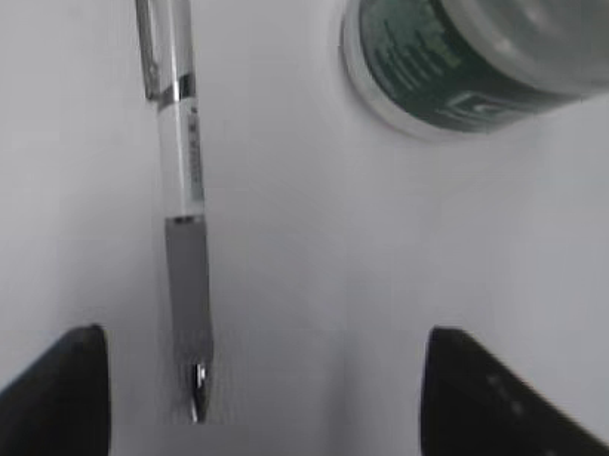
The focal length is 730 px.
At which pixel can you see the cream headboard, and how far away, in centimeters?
not in this picture

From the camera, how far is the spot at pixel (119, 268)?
roughly 19.7 cm

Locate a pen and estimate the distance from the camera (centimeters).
(182, 153), 19.8 cm

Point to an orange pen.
not in view

